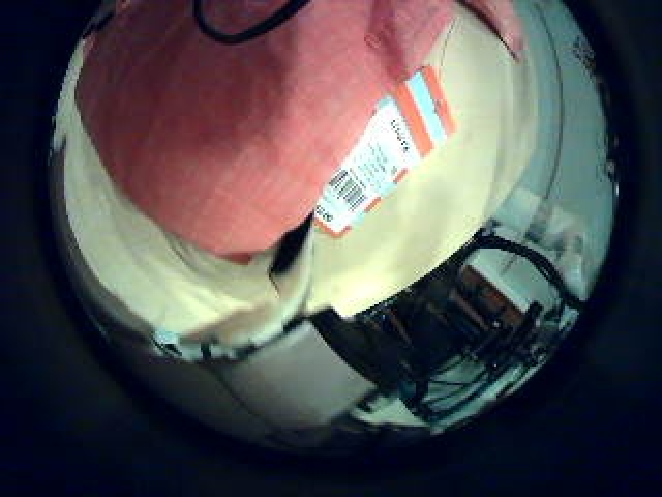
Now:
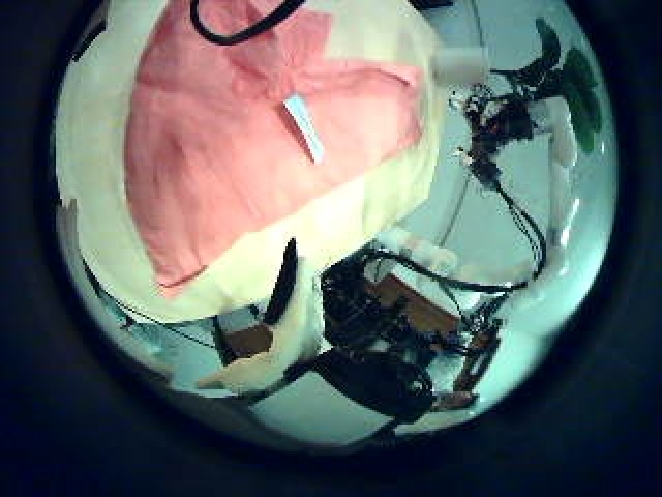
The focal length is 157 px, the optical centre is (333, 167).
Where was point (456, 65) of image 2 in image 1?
out of view
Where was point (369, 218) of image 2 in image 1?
[505, 158]
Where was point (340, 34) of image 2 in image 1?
out of view
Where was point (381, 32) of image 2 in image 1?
out of view
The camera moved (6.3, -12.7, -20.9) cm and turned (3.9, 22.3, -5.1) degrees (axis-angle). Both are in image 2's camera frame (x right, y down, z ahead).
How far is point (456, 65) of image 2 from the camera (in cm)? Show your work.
Match in image 1: out of view, so can't triangulate
Estimated depth ≈ 38.8 cm
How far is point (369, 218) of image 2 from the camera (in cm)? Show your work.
Match in image 1: (505, 158)
Lens distortion: too large to triangulate
Estimated depth ≈ 42.8 cm
